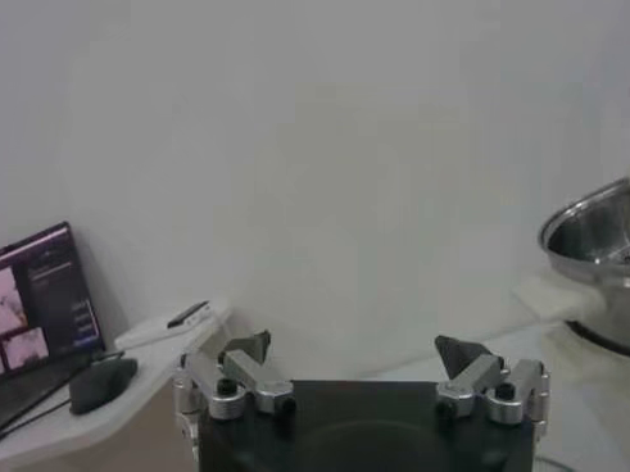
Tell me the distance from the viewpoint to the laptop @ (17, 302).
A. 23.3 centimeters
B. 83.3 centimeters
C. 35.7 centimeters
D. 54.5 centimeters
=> B
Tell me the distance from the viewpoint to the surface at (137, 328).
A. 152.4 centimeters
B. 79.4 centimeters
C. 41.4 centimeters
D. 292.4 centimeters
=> B
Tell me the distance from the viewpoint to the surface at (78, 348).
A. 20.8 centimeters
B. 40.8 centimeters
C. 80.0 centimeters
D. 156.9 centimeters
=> C
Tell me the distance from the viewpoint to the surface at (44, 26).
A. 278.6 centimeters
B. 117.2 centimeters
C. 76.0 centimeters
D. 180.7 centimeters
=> C
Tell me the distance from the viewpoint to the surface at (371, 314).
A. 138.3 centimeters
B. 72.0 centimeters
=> B
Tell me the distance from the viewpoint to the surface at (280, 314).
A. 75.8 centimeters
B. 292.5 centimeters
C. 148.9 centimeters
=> A
